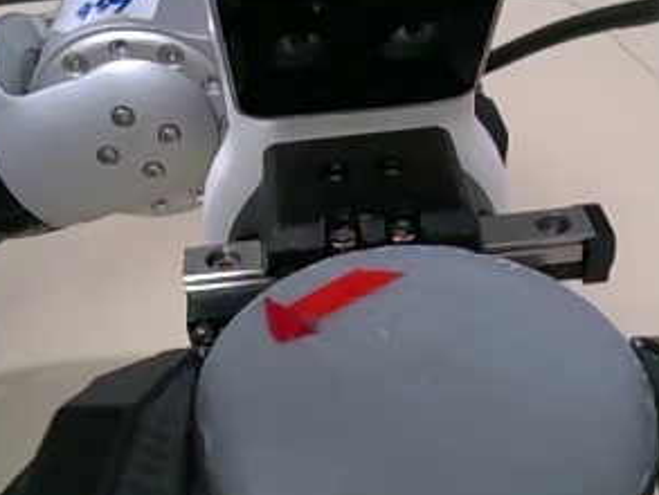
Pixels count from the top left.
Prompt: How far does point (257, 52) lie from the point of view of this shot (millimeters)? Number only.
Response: 154

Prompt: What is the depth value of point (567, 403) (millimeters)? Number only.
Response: 89

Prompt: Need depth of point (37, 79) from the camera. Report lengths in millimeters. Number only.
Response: 236

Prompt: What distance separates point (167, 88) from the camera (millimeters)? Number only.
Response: 225

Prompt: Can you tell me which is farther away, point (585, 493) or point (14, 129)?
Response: point (14, 129)

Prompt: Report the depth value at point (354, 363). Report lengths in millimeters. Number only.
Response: 95

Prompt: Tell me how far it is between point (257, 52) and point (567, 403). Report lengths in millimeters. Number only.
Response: 89

